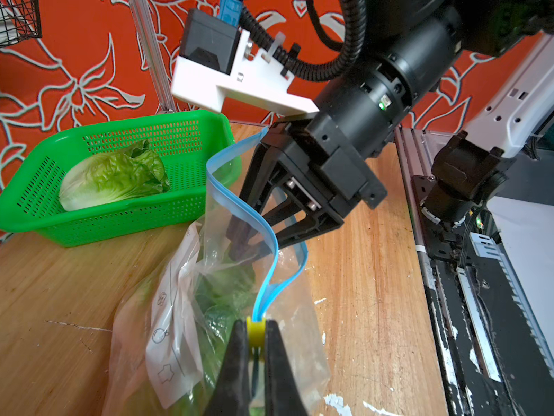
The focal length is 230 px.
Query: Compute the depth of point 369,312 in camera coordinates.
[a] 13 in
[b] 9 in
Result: [a] 13 in
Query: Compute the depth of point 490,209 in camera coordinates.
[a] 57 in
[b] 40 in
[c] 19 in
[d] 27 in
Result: [c] 19 in
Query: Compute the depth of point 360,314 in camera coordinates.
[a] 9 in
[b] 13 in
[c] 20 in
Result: [b] 13 in
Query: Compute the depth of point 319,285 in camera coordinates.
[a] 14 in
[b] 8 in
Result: [a] 14 in
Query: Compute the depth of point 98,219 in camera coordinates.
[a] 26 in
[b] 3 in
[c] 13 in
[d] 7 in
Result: [c] 13 in
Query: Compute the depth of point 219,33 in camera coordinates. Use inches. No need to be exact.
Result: 5 in.
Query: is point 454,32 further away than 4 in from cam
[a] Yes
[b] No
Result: [a] Yes
